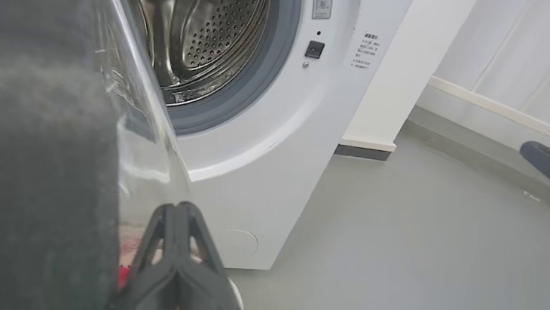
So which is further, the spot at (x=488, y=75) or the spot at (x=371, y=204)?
My answer is the spot at (x=488, y=75).

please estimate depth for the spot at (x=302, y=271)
Depth: 2.8 feet.

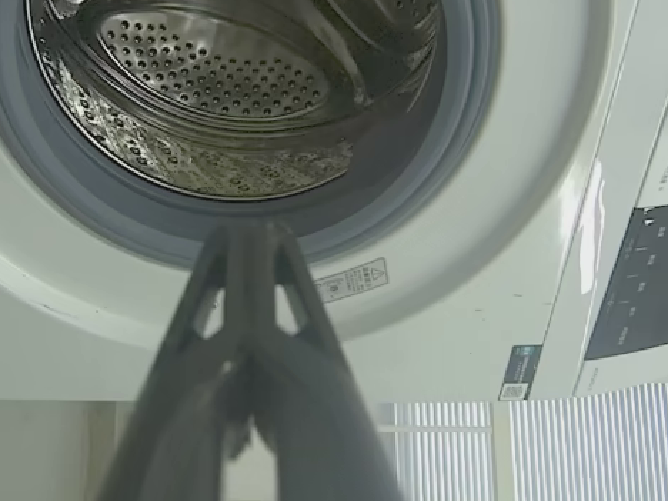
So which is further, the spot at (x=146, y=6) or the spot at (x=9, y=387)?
My answer is the spot at (x=146, y=6).

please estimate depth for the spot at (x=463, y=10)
Depth: 1.4 feet.

